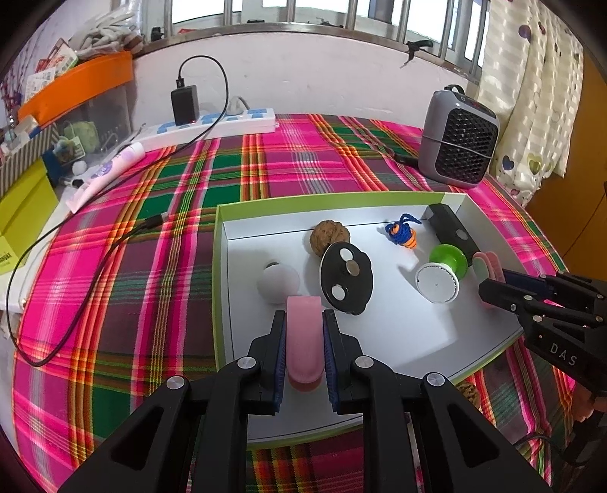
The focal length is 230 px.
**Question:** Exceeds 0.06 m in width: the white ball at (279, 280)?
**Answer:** No.

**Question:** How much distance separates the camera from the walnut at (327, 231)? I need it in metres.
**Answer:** 0.158 m.

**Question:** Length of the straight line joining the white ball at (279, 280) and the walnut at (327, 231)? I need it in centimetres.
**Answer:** 5.0 cm.

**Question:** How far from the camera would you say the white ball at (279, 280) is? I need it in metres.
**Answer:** 0.133 m.

